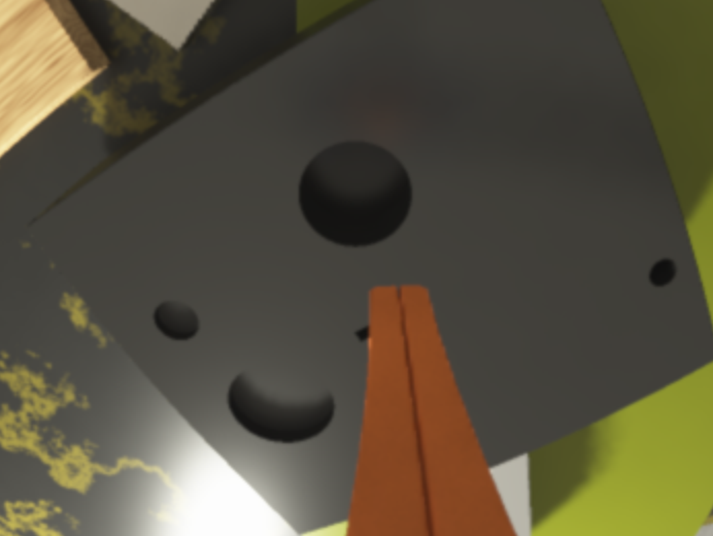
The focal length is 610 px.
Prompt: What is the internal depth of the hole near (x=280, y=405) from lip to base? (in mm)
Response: 6mm

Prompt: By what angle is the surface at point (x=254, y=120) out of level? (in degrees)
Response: 0°

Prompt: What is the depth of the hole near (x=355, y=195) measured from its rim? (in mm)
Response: 19mm

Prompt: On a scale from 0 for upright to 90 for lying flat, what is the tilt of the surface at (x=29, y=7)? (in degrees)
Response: 90°

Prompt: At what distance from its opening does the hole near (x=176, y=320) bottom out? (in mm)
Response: 4mm

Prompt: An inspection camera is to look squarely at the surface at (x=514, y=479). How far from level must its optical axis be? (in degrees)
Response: 90°

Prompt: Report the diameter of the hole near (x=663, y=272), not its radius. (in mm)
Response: 10mm

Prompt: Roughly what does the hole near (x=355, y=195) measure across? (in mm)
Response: 32mm

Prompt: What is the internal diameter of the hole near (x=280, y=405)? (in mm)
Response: 37mm

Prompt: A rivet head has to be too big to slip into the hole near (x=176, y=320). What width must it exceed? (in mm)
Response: 15mm

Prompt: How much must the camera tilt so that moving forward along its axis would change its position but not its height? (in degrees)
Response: 62°

